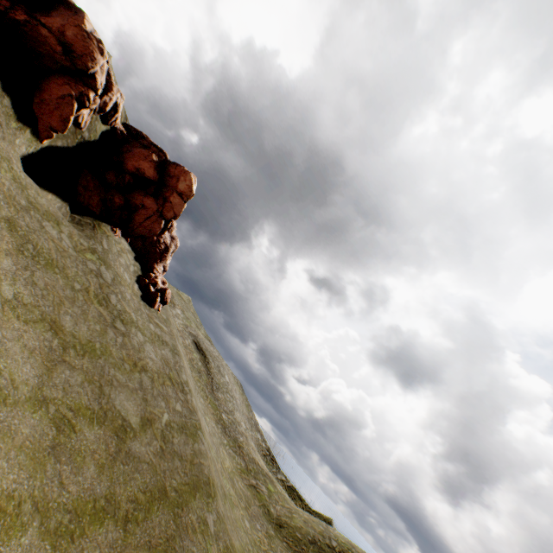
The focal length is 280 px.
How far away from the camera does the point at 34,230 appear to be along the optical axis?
41.1 ft

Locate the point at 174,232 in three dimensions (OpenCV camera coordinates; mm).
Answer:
(-10282, -4469, 27766)

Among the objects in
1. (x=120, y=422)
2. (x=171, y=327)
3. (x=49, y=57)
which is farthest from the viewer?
(x=171, y=327)

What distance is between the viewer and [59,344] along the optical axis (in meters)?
11.2

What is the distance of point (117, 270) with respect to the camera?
18781 mm

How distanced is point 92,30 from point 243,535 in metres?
33.2

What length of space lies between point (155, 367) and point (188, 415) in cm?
379

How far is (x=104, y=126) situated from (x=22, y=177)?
9967mm

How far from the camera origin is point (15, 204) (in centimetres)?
1195

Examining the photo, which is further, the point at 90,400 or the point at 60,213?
the point at 60,213

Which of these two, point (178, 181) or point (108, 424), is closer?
point (108, 424)

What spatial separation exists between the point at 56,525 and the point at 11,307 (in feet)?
22.6

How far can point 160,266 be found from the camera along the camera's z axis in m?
25.3

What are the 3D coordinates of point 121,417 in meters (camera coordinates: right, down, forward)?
(-7.06, 6.43, 12.58)

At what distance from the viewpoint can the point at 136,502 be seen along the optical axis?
35.9ft

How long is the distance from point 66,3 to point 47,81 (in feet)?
16.9

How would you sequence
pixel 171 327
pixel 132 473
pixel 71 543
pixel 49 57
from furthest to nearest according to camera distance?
pixel 171 327 > pixel 49 57 > pixel 132 473 > pixel 71 543

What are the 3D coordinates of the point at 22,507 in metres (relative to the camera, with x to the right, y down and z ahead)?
(-6.54, 5.96, 7.13)

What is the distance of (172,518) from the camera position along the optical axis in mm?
12086

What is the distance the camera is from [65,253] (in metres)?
14.2

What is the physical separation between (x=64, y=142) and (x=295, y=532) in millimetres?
37402

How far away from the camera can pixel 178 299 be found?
58344mm

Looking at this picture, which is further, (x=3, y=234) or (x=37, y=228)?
(x=37, y=228)
